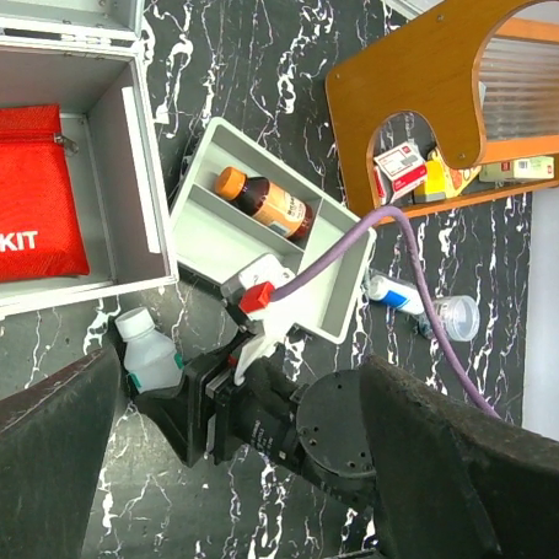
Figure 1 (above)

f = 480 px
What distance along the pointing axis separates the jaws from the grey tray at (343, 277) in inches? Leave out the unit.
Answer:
11.7
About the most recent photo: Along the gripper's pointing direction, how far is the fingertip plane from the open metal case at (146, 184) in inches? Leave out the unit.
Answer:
7.4
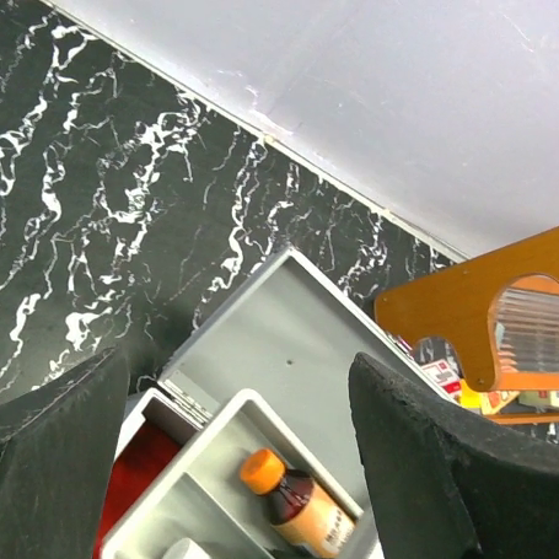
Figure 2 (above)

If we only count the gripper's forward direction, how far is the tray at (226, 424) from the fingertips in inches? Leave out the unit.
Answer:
3.0
